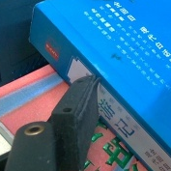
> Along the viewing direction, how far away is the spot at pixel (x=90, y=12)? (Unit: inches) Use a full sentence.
The distance from the camera to the spot at pixel (x=90, y=12) is 4.3 inches.
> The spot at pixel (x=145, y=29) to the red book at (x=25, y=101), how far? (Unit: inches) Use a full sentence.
The straight-line distance between the spot at pixel (x=145, y=29) and the red book at (x=25, y=101) is 3.0 inches.
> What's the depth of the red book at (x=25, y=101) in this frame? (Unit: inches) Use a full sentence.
Relative to the camera, the red book at (x=25, y=101) sits at a depth of 4.5 inches.
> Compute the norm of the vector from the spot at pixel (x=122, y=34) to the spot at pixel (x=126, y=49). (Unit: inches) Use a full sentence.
The spot at pixel (x=126, y=49) lies at a distance from the spot at pixel (x=122, y=34) of about 0.4 inches.
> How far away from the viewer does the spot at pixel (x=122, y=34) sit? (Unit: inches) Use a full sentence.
The spot at pixel (x=122, y=34) has a depth from the camera of 4.2 inches.
